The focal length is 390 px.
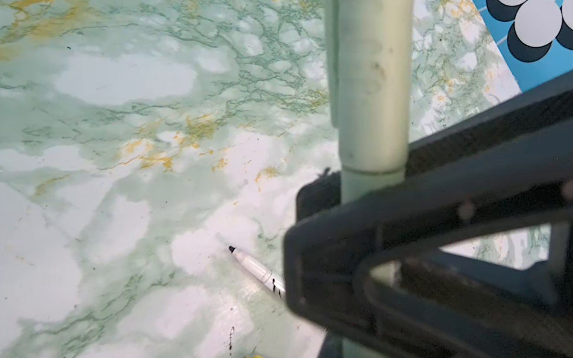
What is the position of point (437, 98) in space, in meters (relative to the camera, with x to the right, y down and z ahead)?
(0.188, -0.093, 0.451)

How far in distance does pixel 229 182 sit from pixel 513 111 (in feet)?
0.826

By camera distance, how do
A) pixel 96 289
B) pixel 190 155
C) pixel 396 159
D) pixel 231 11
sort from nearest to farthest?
pixel 396 159 < pixel 96 289 < pixel 190 155 < pixel 231 11

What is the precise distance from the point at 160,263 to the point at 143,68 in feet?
0.423

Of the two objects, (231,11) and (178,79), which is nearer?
(178,79)

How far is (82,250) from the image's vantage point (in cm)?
25.2

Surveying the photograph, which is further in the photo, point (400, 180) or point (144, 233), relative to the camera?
point (144, 233)

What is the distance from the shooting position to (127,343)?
0.249 meters

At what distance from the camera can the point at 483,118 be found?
65 mm

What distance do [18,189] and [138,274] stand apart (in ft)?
0.247

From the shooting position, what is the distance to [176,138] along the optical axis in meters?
0.294

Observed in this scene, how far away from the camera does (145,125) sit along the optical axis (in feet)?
0.947

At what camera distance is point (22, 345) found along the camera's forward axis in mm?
232

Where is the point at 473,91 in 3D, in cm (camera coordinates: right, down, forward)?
(25.9, -11.3, 49.4)

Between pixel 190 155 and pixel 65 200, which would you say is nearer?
pixel 65 200

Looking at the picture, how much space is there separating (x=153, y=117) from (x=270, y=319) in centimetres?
15.2

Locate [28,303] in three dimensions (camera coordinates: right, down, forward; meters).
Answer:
(-0.123, 0.055, 0.237)

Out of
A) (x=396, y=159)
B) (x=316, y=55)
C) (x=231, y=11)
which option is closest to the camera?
(x=396, y=159)

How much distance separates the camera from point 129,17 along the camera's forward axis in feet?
1.008

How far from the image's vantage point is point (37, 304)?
0.238m

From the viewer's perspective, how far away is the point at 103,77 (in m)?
0.286

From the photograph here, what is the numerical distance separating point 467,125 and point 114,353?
23.4 centimetres

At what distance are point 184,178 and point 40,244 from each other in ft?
0.265
